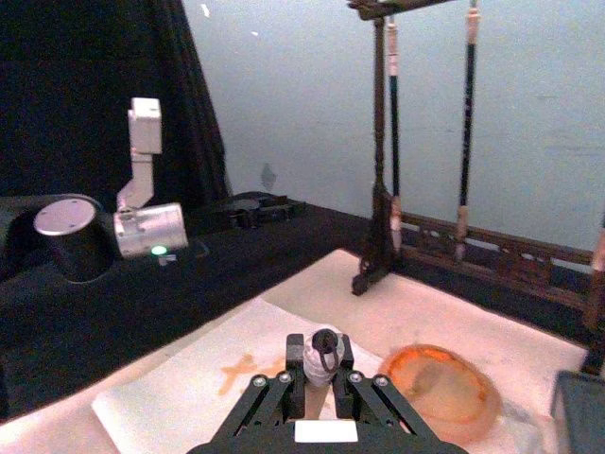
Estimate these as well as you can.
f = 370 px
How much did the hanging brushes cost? Can't tell from the photo.
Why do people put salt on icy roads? Salt lowers the freezing point of water, which helps the ice melt.
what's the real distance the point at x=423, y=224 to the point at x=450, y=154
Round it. About 18 cm.
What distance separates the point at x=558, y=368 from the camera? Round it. About 35 cm.
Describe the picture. A gripper holds something over a pale table with a marked white sheet, a round orange-rimmed dish and a rack of hanging brushes, with a robot arm at the left.
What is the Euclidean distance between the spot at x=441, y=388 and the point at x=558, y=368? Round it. About 12 cm.
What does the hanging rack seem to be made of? Dark wood, it seems.
